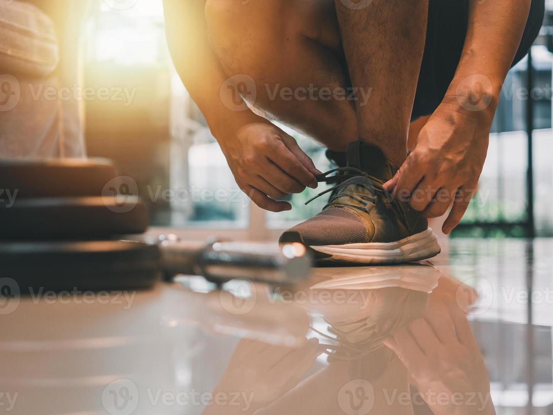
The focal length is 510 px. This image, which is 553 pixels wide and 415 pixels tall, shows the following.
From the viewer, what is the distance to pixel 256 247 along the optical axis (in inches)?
26.1

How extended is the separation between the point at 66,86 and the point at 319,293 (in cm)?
159

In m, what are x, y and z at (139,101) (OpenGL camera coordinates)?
(-0.97, 0.75, -3.59)

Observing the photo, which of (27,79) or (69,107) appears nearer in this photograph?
(27,79)

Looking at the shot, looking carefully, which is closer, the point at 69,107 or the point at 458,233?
the point at 69,107

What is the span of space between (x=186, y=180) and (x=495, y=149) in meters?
2.82

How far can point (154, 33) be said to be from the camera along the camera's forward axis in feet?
11.8

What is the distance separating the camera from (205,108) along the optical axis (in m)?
1.12

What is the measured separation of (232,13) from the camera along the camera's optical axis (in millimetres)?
1064

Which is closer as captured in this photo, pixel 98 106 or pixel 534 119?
pixel 98 106

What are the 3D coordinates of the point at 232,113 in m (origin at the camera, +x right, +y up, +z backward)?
(-0.09, 0.20, -1.06)

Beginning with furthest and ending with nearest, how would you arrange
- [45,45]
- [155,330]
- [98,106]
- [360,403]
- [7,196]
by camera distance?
[98,106]
[45,45]
[7,196]
[155,330]
[360,403]

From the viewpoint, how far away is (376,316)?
1.65 ft

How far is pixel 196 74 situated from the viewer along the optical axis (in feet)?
3.79

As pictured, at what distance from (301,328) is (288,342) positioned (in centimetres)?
5

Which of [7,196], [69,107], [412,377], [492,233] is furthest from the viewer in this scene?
[492,233]

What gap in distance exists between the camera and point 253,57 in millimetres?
1111

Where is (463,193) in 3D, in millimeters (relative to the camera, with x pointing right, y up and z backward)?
(316, 23, -867)

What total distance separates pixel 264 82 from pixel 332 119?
18cm

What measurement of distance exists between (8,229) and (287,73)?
0.71 m

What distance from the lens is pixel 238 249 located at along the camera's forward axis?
2.20 feet

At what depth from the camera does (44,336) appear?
431 mm

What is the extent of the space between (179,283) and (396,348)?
1.69 ft
